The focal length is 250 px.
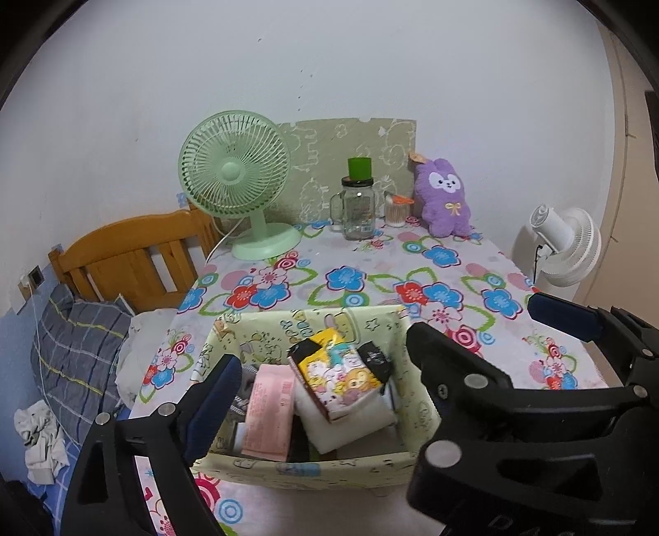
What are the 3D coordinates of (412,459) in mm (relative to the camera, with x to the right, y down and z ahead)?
(50, 106, 126)

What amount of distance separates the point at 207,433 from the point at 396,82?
72.7cm

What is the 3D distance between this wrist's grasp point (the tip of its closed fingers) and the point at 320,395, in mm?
72

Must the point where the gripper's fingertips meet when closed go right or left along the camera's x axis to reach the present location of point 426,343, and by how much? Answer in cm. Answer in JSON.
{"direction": "right", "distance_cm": 3.6}

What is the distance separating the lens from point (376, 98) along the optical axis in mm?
500

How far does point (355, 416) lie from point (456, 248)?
1.534 feet

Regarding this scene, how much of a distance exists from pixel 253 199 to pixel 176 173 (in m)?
0.352

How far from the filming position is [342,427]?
0.604 ft

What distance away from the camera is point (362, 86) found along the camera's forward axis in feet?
1.578

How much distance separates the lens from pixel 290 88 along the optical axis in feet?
1.555

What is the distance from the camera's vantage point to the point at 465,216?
0.553 metres

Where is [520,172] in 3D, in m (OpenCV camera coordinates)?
(0.624, -0.382, 0.602)

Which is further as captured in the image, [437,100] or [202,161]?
[437,100]

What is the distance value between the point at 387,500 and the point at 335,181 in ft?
2.189

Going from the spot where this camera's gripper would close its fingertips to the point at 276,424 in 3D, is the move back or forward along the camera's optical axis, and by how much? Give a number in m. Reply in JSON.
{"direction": "forward", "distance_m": 0.054}

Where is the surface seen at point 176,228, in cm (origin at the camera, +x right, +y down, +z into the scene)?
(-45.5, -17.4, 62.9)

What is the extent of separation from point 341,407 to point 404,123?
0.657 metres

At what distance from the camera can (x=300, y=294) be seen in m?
0.433

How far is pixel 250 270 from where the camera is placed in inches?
20.14

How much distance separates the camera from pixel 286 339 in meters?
0.258

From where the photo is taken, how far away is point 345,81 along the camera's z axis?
47.0 cm

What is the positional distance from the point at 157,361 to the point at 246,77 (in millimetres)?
651

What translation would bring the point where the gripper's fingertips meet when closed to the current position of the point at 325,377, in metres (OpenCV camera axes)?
(-0.005, 0.037, 0.064)

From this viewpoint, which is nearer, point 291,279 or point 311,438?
point 311,438

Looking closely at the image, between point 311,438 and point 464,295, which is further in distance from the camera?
point 464,295

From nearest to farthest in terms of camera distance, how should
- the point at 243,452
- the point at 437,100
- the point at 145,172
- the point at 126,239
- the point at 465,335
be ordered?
the point at 243,452, the point at 465,335, the point at 437,100, the point at 145,172, the point at 126,239

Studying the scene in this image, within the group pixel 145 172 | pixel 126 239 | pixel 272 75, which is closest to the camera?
pixel 272 75
